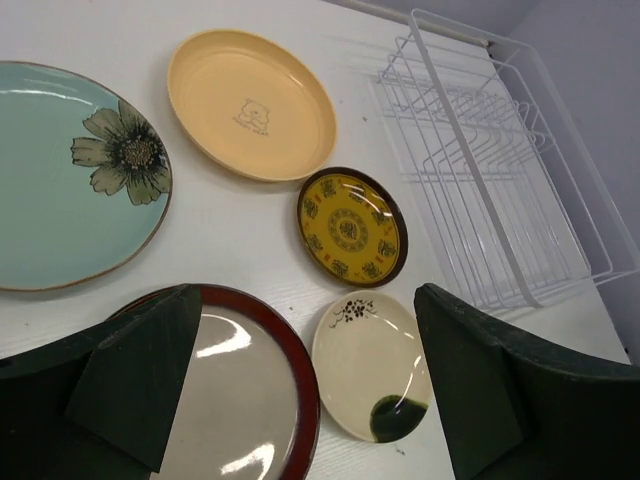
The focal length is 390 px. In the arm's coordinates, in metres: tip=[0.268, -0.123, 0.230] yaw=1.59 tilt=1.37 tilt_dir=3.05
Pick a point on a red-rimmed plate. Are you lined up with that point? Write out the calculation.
Red-rimmed plate: pixel (247, 415)
Where the gripper would land if lowered straight down: (190, 369)
Error right in the image ≈ 0.052 m
Error up in the image ≈ -0.034 m
Image right, in the arm's axes = (cos(yaw), sin(yaw)) = (cos(1.59), sin(1.59)) = (-0.019, 1.000)
Image up, in the arm's axes = (-sin(yaw), cos(yaw)) = (-1.000, -0.019)
Move = error right * image right + error up * image up = 0.052 * (-0.019, 1.000) + (-0.034) * (-1.000, -0.019) = (0.033, 0.053) m
Target = tip + move = (0.268, -0.123) + (0.033, 0.053) = (0.301, -0.070) m
Length of the move = sqrt(0.033^2 + 0.053^2) = 0.062 m
Lined up (within 0.02 m)? 0.062 >= 0.02, so no
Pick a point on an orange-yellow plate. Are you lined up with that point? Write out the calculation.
Orange-yellow plate: pixel (247, 102)
Where the gripper would land if lowered straight down: (190, 369)
Error right in the image ≈ 0.020 m
Error up in the image ≈ 0.301 m
Image right, in the arm's axes = (cos(yaw), sin(yaw)) = (cos(1.59), sin(1.59)) = (-0.019, 1.000)
Image up, in the arm's axes = (-sin(yaw), cos(yaw)) = (-1.000, -0.019)
Move = error right * image right + error up * image up = 0.020 * (-0.019, 1.000) + 0.301 * (-1.000, -0.019) = (-0.301, 0.014) m
Target = tip + move = (0.268, -0.123) + (-0.301, 0.014) = (-0.033, -0.109) m
Length of the move = sqrt((-0.301)^2 + 0.014^2) = 0.301 m
Lined up (within 0.02 m)? 0.301 >= 0.02, so no
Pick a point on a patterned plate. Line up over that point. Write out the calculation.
Patterned plate: pixel (352, 227)
Where the gripper would land if lowered straight down: (190, 369)
Error right in the image ≈ 0.162 m
Error up in the image ≈ 0.173 m
Image right, in the arm's axes = (cos(yaw), sin(yaw)) = (cos(1.59), sin(1.59)) = (-0.019, 1.000)
Image up, in the arm's axes = (-sin(yaw), cos(yaw)) = (-1.000, -0.019)
Move = error right * image right + error up * image up = 0.162 * (-0.019, 1.000) + 0.173 * (-1.000, -0.019) = (-0.176, 0.159) m
Target = tip + move = (0.268, -0.123) + (-0.176, 0.159) = (0.092, 0.036) m
Length of the move = sqrt((-0.176)^2 + 0.159^2) = 0.237 m
Lined up before the move (within 0.02 m)? 0.237 >= 0.02, so no
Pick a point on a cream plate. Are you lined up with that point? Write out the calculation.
Cream plate: pixel (374, 380)
Where the gripper would land if lowered straight down: (190, 369)
Error right in the image ≈ 0.186 m
Error up in the image ≈ 0.001 m
Image right, in the arm's axes = (cos(yaw), sin(yaw)) = (cos(1.59), sin(1.59)) = (-0.019, 1.000)
Image up, in the arm's axes = (-sin(yaw), cos(yaw)) = (-1.000, -0.019)
Move = error right * image right + error up * image up = 0.186 * (-0.019, 1.000) + 0.001 * (-1.000, -0.019) = (-0.005, 0.186) m
Target = tip + move = (0.268, -0.123) + (-0.005, 0.186) = (0.263, 0.063) m
Length of the move = sqrt((-0.005)^2 + 0.186^2) = 0.186 m
Lined up (within 0.02 m)? 0.186 >= 0.02, so no
